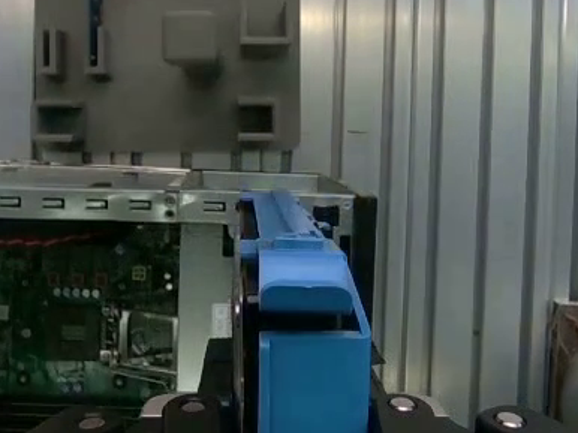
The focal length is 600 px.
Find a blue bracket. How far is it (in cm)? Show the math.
Location: (313, 370)
Opposite edges: (259, 337), (368, 329)
Apparent size = sqrt((368 - 259)**2 + (337 - 329)**2) = 109 px
Physical size ~ 2.1 cm
Distance from the camera = focal length * physical size / apparent size = 600 * 2.1 / 109 = 11.6 cm
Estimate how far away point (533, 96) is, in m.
0.48
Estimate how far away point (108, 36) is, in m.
0.47
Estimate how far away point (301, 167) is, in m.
0.48
